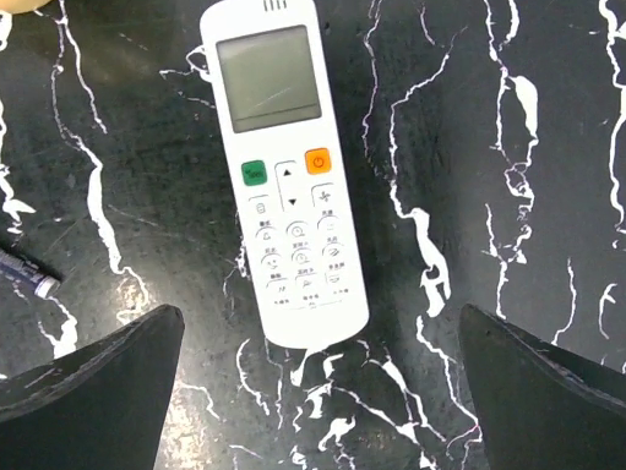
- Estimate how far from the lens the spot at pixel 398,38 is.
[A] 2 cm
[B] 21 cm
[C] 10 cm
[D] 5 cm
- [B] 21 cm
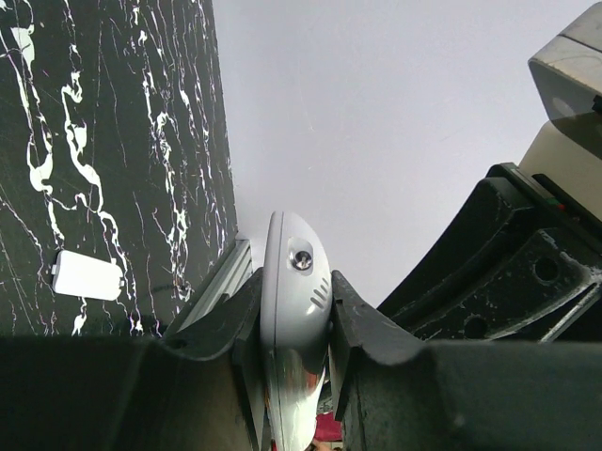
- Estimate how far from the lens the spot at pixel 359,437 is.
[A] 7 cm
[B] 15 cm
- [A] 7 cm
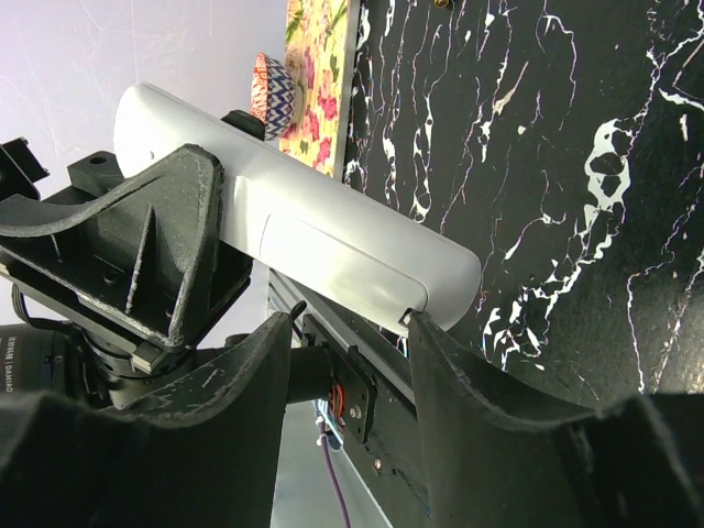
- Estimate how far from the lens the spot at pixel 570,315 is.
[A] 23 cm
[B] 11 cm
- [A] 23 cm
